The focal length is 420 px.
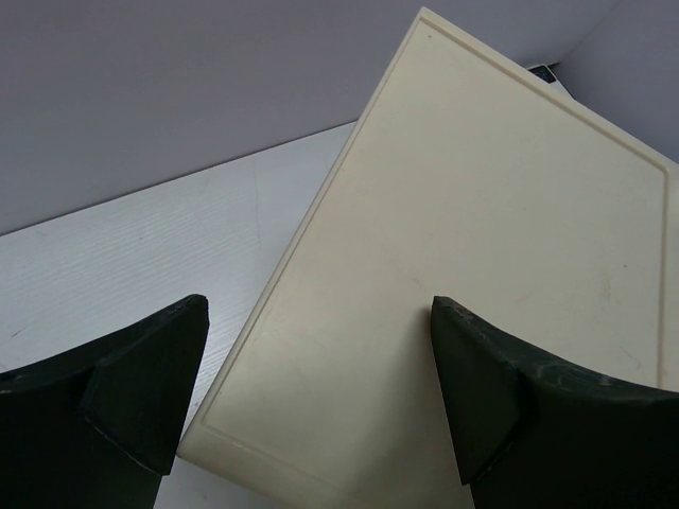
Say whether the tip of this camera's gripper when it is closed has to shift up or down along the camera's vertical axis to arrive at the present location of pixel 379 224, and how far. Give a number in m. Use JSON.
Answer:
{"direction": "up", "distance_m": 0.030}

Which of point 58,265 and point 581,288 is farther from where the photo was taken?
point 58,265

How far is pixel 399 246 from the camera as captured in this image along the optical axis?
157mm

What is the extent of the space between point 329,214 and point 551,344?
100mm

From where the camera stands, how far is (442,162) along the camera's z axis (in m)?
0.176

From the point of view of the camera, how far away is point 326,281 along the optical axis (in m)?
0.144

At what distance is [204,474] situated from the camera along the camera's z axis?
317mm

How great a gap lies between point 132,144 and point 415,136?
24.8 cm

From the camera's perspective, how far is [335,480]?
0.407 feet

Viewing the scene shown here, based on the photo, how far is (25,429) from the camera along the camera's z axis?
0.063m

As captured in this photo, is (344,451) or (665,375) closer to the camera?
(344,451)

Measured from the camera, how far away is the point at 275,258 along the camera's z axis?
0.400m

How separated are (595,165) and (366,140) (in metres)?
0.120

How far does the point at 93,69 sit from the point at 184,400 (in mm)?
224

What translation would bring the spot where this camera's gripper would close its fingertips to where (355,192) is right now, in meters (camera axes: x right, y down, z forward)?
(0.015, -0.042, 0.010)

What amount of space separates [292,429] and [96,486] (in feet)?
0.184

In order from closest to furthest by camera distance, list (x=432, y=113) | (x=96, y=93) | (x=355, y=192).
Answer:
(x=355, y=192)
(x=432, y=113)
(x=96, y=93)

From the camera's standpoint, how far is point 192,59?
285 millimetres

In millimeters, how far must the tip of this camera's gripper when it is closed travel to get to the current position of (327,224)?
29

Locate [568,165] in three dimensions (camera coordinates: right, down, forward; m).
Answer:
(0.113, -0.044, 0.197)

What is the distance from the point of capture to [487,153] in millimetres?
185

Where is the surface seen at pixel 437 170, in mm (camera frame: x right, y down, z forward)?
(44, -37, 174)

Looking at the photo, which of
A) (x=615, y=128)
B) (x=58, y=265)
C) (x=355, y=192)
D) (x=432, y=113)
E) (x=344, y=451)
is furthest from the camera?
(x=58, y=265)

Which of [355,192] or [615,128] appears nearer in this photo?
[355,192]

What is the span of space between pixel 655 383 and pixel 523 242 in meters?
0.079

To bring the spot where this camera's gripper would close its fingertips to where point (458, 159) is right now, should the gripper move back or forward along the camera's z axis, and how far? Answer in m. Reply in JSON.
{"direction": "forward", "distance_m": 0.030}

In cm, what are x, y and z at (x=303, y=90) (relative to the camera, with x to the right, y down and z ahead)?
(-2.6, -15.6, 38.7)
